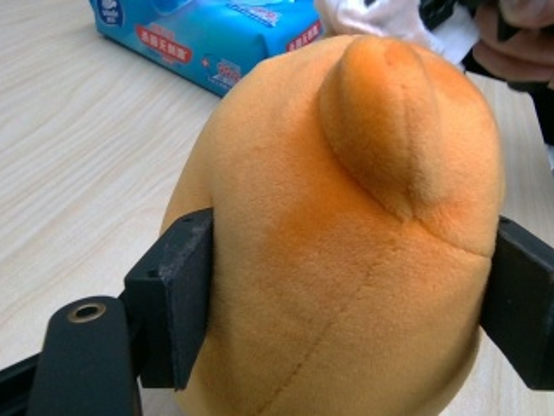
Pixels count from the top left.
How far do you reckon the point at (89, 16) is from the point at (515, 229), in m? Reply in plain English.
The point at (515, 229) lies at a distance from the point at (89, 16) of about 0.431 metres.

How far away from the viewer does the point at (14, 238) sit, in m? Reply in plain English.
From the lens, the point at (14, 238) is about 0.195 metres away.

In terms of distance to the camera, which is greater: the point at (89, 16) or the point at (198, 266)? Reply in plain English.
Seen from the camera, of the point at (89, 16) and the point at (198, 266) the further one is the point at (89, 16).

Quick one: depth of the point at (515, 229), in m? Reply in plain English.
From the viewpoint of this photo, the point at (515, 229) is 0.080 metres away.

I need the actual distance from the point at (345, 156) to the point at (198, 266), not the on-screen one. I need it in m. Reply in plain English.
The point at (345, 156) and the point at (198, 266) sit about 0.037 metres from each other.

Where along the depth axis is the point at (345, 156), counting from the camera, in m? Reply in plain English.
Relative to the camera, the point at (345, 156) sits at a depth of 0.071 metres.

How far off is the point at (317, 363) from whoever took this picture, in m? Reply in plain English.
From the viewpoint of this photo, the point at (317, 363) is 0.071 metres away.

In this picture, how far from the camera is the point at (309, 158), in m? Reply in plain English.
The distance between the lens and the point at (309, 158) is 0.074 metres.

